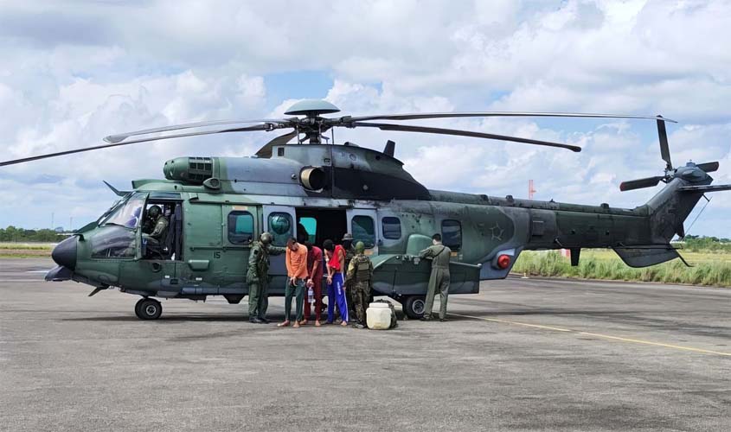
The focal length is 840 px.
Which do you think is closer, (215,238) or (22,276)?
(215,238)

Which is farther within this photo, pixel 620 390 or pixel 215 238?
pixel 215 238

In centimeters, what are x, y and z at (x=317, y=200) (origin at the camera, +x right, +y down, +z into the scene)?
(-112, -35, 1944)

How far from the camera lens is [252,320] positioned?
18.2m

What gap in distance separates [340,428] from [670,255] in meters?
19.8

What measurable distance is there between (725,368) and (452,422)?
5.51 metres

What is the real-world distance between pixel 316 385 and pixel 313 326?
8136 mm

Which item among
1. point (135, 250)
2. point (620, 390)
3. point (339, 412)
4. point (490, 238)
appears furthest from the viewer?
point (490, 238)

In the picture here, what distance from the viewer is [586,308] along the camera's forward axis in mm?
24578

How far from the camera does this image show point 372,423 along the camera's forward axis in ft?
24.8

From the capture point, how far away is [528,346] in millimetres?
13906

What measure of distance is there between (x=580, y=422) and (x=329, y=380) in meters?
3.36

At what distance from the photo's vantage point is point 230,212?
18531mm

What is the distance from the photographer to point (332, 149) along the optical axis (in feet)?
64.5

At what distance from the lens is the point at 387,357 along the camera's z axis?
1235 cm

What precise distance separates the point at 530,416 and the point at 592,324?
37.7 feet

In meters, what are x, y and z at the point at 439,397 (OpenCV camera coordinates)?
(0.78, 1.93, 8.88)

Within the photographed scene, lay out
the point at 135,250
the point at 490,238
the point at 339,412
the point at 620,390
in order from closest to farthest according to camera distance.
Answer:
the point at 339,412
the point at 620,390
the point at 135,250
the point at 490,238

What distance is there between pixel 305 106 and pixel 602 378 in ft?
32.3

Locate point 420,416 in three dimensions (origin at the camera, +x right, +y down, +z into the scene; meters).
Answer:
(0.51, 1.89, 7.92)

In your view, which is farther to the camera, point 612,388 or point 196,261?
point 196,261

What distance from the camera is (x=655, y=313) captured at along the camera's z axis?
74.1 feet

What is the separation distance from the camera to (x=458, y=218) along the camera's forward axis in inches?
835
